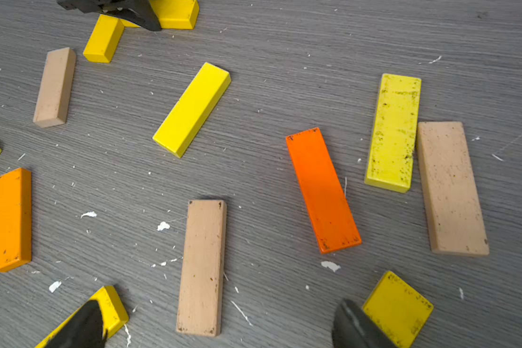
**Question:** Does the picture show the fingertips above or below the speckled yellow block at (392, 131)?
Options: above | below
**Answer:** below

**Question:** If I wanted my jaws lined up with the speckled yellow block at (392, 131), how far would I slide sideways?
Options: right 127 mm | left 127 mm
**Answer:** right 127 mm

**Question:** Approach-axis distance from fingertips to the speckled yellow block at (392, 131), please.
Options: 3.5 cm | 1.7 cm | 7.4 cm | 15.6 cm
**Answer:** 15.6 cm

